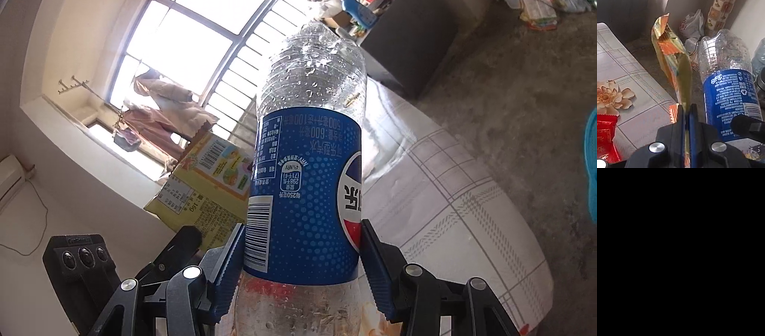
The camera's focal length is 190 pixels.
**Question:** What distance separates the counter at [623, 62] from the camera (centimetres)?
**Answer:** Depth: 42.1 centimeters.

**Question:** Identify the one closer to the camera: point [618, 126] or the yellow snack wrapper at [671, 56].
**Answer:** The yellow snack wrapper at [671, 56] sits closer.

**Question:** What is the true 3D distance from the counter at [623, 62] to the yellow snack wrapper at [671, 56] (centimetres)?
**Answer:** They're about 33.7 centimeters apart.

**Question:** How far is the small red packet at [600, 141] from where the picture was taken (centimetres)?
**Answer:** 24.2 centimeters, roughly.

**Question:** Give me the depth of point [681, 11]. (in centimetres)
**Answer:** Roughly 148.1 centimeters.

